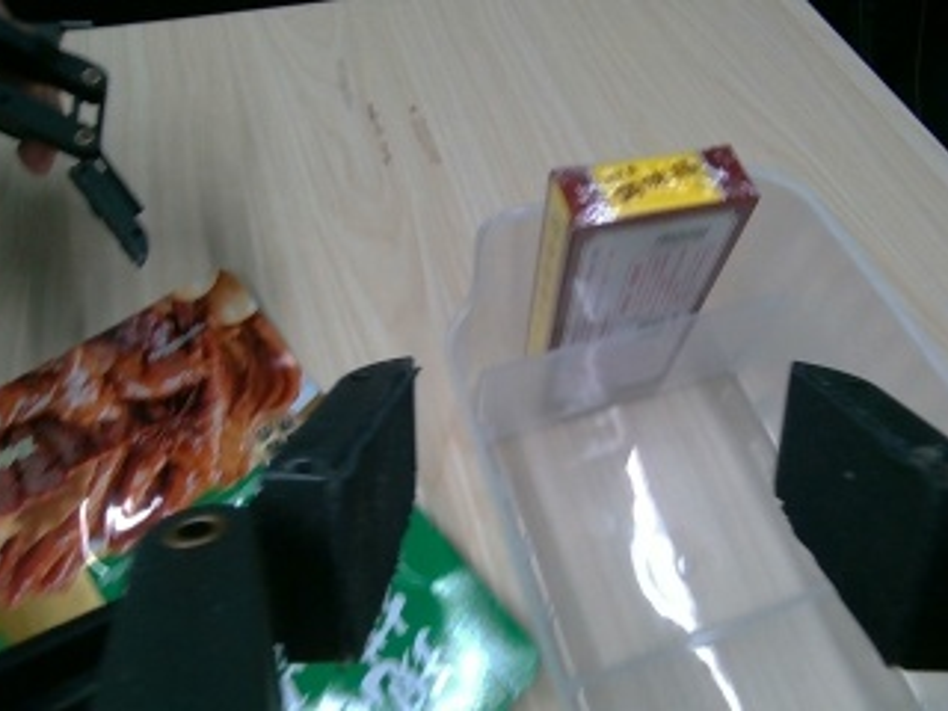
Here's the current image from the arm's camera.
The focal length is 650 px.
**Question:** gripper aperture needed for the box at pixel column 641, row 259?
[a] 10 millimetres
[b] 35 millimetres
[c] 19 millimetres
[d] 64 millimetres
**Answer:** [d]

